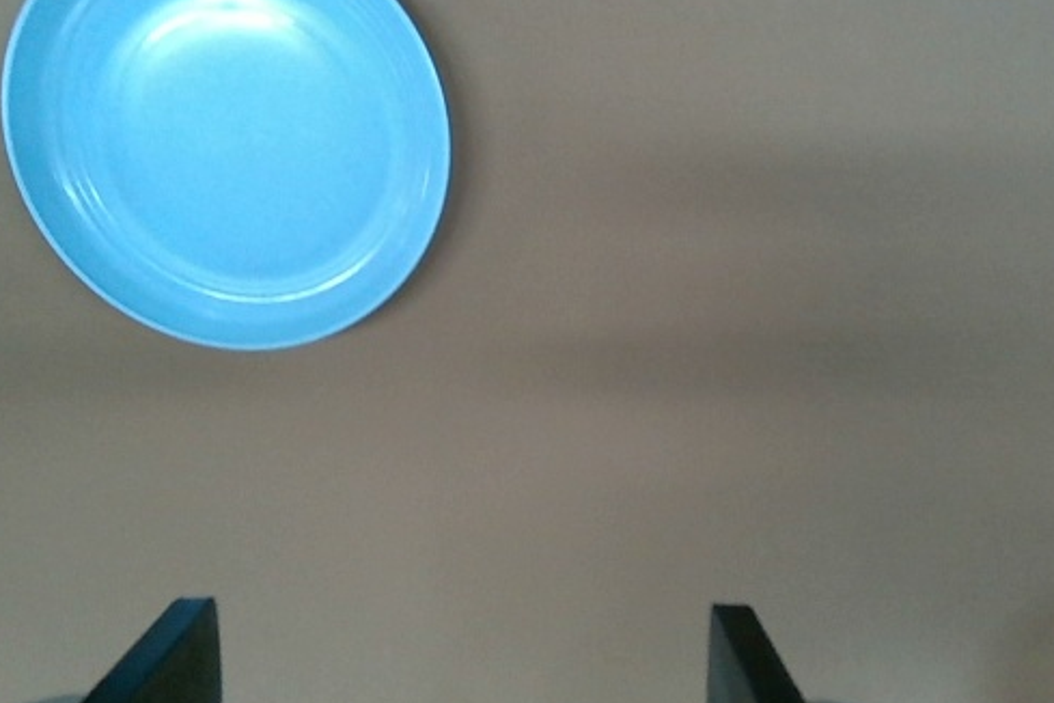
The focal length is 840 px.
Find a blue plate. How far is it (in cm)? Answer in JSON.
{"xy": [223, 100], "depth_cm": 38.5}
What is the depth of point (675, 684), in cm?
51.7
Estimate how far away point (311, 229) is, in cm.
40.6
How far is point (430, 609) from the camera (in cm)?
49.0
